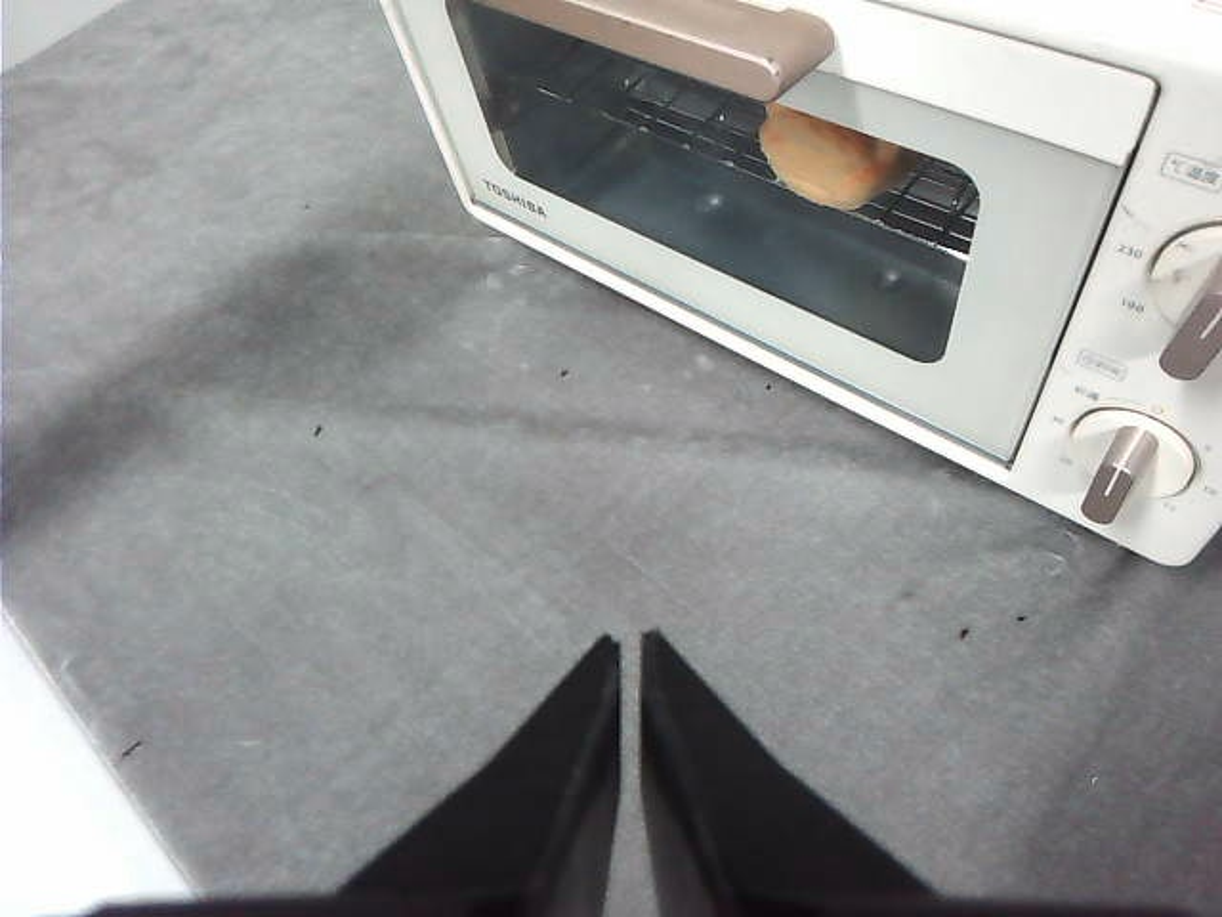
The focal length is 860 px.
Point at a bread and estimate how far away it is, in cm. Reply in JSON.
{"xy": [816, 172], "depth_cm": 29.6}
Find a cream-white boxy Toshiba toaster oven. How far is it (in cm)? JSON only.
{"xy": [990, 316], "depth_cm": 27.1}
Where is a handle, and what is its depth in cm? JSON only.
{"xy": [745, 48], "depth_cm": 22.0}
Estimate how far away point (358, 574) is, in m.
0.38
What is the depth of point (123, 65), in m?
0.66
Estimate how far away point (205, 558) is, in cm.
39.8
